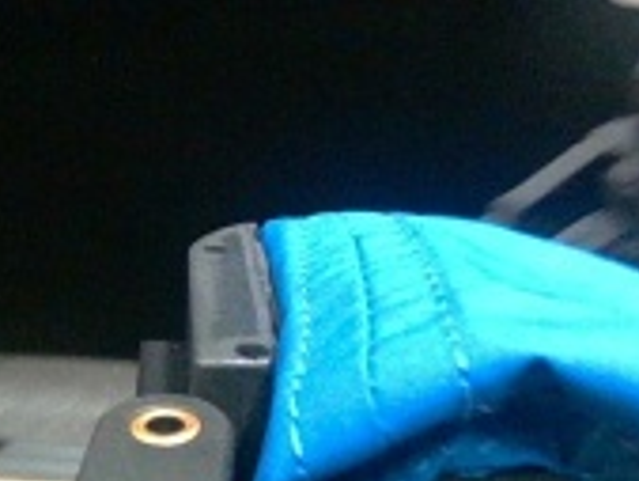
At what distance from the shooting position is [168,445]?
0.225 feet

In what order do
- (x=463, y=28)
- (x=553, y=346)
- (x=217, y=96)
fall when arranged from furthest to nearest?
(x=217, y=96), (x=463, y=28), (x=553, y=346)

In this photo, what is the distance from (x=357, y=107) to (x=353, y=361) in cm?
111.4

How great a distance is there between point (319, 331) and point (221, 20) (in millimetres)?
1114

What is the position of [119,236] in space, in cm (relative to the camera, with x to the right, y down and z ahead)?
(-33.9, -0.6, 134.6)

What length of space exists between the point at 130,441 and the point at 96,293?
1.397m

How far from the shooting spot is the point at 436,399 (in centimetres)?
6.9

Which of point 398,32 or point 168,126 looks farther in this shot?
point 168,126

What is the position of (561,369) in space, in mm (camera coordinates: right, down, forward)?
(19, 11, 70)

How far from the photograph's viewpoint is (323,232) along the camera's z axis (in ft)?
0.311

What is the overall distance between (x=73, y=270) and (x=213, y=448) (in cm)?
138.6

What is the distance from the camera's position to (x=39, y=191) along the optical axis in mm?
1315

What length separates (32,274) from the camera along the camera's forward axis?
1.404 m

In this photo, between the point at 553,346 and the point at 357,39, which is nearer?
the point at 553,346

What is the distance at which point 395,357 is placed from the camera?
7.3 cm

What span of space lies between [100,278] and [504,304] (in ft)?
4.515

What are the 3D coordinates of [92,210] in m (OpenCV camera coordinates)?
(-0.378, -0.050, 1.322)

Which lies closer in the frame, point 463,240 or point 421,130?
point 463,240

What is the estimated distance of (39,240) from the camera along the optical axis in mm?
1365

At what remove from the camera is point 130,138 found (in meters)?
1.251

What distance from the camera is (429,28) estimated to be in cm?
109.7

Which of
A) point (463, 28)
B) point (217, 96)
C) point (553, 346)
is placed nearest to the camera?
point (553, 346)

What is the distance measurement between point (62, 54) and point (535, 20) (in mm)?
653
